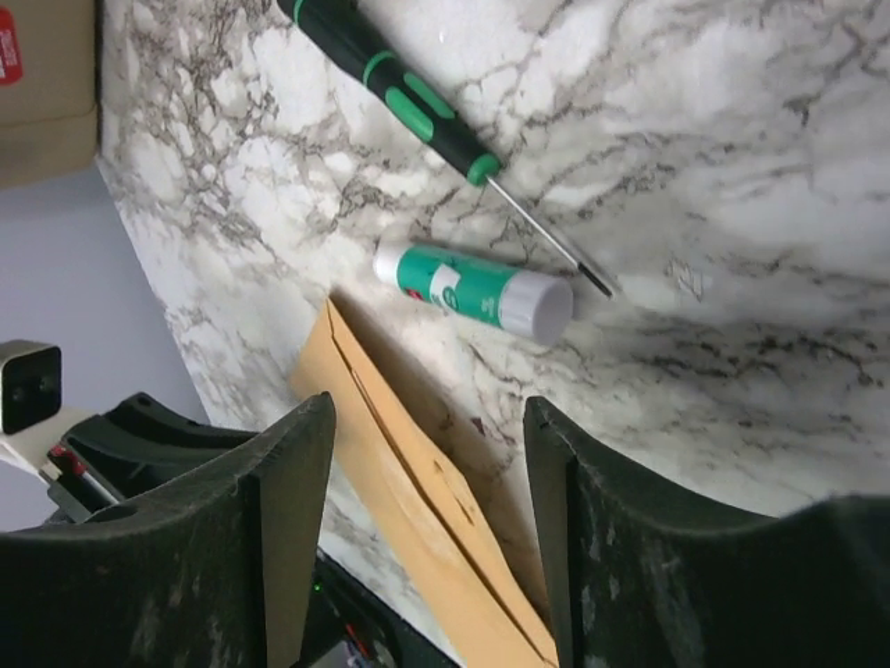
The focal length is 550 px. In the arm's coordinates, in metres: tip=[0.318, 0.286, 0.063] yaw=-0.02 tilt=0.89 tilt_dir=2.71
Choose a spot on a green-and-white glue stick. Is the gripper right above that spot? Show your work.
Green-and-white glue stick: at (473, 290)
Going straight down, the gripper lands at: (545, 343)
Gap right in the picture ~ -0.014 m
Gap up in the picture ~ 0.021 m
Picture right, in the arm's axes = (cos(yaw), sin(yaw)) = (cos(-0.02), sin(-0.02)) = (1.000, -0.020)
Picture up, in the arm's axes = (-sin(yaw), cos(yaw)) = (0.020, 1.000)
Move = gap right * picture right + gap up * picture up = -0.014 * (1.000, -0.020) + 0.021 * (0.020, 1.000) = (-0.014, 0.021) m
Goal = tip + move = (0.318, 0.286) + (-0.014, 0.021) = (0.304, 0.307) m
Distance to move = sqrt((-0.014)**2 + 0.021**2) = 0.025 m
Lined up (within 0.02 m)? 0.025 >= 0.02, so no
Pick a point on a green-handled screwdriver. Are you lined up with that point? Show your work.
Green-handled screwdriver: at (403, 91)
Going straight down, the gripper lands at: (545, 343)
Gap right in the picture ~ -0.048 m
Gap up in the picture ~ 0.073 m
Picture right, in the arm's axes = (cos(yaw), sin(yaw)) = (cos(-0.02), sin(-0.02)) = (1.000, -0.020)
Picture up, in the arm's axes = (-sin(yaw), cos(yaw)) = (0.020, 1.000)
Move = gap right * picture right + gap up * picture up = -0.048 * (1.000, -0.020) + 0.073 * (0.020, 1.000) = (-0.047, 0.074) m
Goal = tip + move = (0.318, 0.286) + (-0.047, 0.074) = (0.271, 0.360) m
Distance to move = sqrt((-0.047)**2 + 0.074**2) = 0.088 m
Lined up (within 0.02 m)? 0.088 >= 0.02, so no
